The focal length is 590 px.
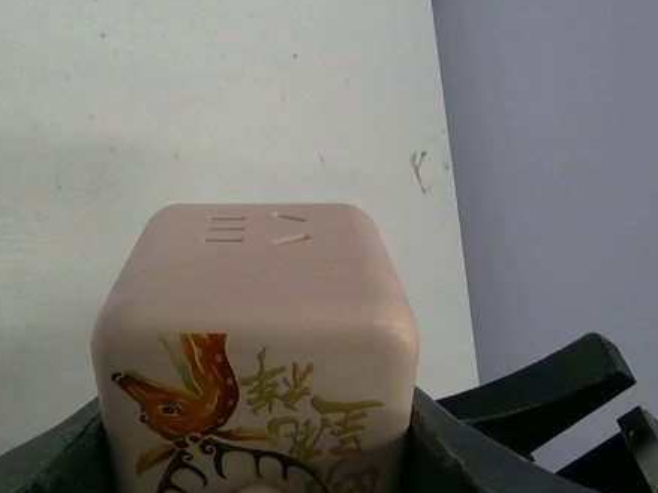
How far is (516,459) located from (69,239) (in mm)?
251

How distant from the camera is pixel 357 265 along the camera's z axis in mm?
111

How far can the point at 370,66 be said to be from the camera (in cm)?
56.3

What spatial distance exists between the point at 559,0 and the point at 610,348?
1.994 ft

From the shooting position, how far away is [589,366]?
189 mm

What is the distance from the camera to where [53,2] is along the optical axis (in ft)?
0.973

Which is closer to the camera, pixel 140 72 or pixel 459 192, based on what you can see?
pixel 140 72

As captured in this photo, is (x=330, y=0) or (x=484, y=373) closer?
(x=330, y=0)

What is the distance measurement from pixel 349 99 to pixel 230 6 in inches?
5.81

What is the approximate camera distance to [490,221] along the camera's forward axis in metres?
0.730

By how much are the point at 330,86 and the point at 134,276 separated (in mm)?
422

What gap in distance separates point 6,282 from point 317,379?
0.699 feet

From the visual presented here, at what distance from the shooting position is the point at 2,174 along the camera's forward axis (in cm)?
26.1

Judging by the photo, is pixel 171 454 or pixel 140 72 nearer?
pixel 171 454

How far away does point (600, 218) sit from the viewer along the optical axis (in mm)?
666

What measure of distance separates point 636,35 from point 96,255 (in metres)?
0.611

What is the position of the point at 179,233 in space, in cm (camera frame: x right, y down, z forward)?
(-3.1, -0.3, 11.8)

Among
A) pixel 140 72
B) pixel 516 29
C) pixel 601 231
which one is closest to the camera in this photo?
pixel 140 72

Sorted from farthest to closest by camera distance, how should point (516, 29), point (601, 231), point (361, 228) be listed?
1. point (516, 29)
2. point (601, 231)
3. point (361, 228)

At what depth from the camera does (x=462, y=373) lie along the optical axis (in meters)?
0.643

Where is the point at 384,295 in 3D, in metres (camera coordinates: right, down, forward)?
(0.010, 0.009, 0.103)

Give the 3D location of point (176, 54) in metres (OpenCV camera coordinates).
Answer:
(-0.094, -0.117, 0.362)

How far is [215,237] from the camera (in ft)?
0.384
